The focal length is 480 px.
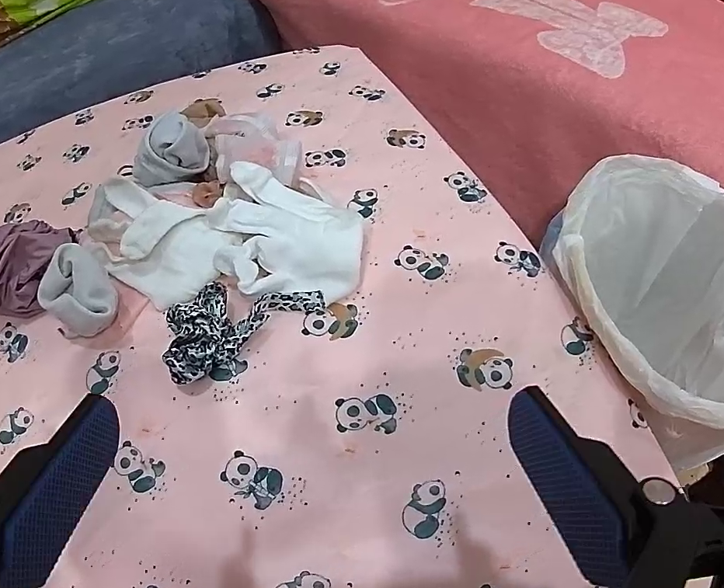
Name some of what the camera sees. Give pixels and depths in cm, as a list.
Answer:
- panda cloth [304,533]: 22.6 cm
- purple rag [5,261]: 26.5 cm
- spotted strip [219,331]: 27.4 cm

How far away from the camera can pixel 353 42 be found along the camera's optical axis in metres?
0.579

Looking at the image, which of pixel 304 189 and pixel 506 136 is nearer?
pixel 304 189

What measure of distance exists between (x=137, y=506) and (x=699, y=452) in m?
0.367

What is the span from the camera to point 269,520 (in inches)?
9.04

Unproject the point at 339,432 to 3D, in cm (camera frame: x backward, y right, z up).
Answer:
(-26.0, -1.2, -7.7)

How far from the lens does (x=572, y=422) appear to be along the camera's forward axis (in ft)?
0.841

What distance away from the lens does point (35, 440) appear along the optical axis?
0.247m

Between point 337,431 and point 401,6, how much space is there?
49.5 cm

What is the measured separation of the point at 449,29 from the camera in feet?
1.556

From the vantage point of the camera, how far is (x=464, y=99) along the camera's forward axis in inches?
20.05

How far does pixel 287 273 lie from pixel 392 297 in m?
0.070

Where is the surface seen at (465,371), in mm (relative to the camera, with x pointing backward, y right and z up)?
(-280, 62, -47)

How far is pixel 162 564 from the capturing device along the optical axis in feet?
0.692

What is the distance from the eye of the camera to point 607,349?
0.880ft

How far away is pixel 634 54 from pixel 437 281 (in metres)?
0.398

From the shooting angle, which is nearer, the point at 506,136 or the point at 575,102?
the point at 575,102

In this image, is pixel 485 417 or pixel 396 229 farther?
pixel 396 229
